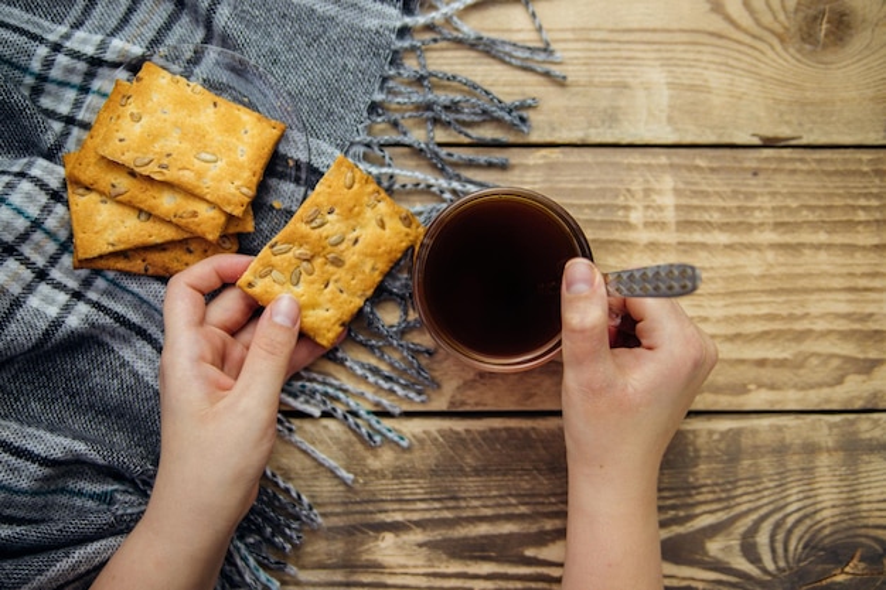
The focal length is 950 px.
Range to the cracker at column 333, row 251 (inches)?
17.5 inches.
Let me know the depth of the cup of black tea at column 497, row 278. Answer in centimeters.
44.0 centimeters.
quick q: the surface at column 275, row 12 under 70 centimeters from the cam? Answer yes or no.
Yes.
